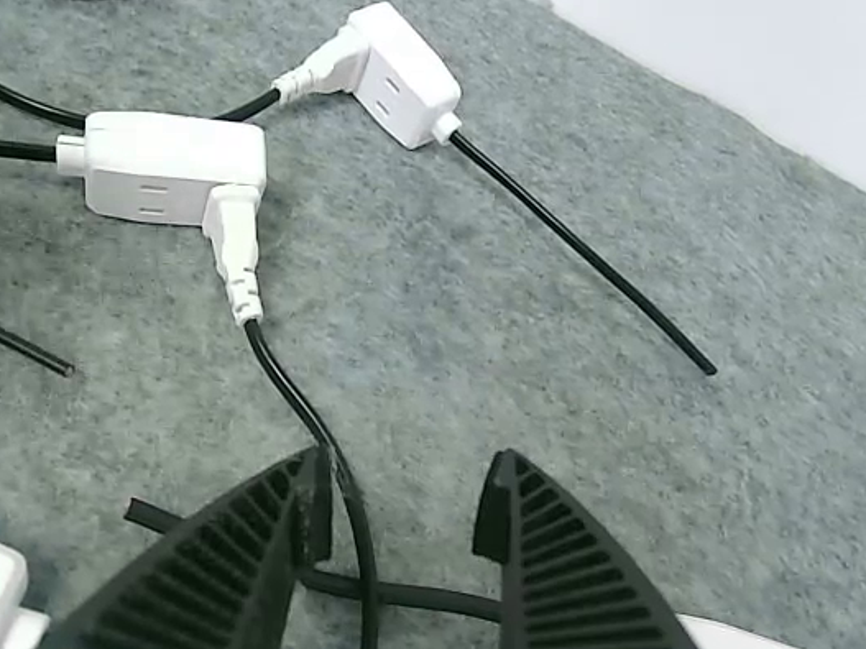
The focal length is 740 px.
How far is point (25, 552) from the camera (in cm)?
16.4
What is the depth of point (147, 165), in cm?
20.3
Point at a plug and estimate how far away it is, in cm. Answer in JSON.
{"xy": [234, 232], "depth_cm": 20.9}
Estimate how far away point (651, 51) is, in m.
0.390
